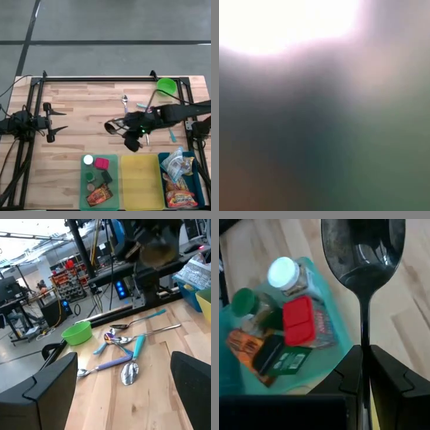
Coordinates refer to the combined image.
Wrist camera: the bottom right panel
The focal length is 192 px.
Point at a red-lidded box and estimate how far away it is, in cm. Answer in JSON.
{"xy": [299, 321], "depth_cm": 26.3}
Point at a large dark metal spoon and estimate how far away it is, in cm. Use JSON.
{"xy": [364, 248], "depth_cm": 9.8}
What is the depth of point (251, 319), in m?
0.284
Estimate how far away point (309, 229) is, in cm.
39.9
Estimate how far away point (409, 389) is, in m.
0.059
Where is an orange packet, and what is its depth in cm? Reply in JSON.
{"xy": [243, 345], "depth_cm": 36.0}
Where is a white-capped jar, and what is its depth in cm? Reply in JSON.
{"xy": [283, 271], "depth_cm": 25.6}
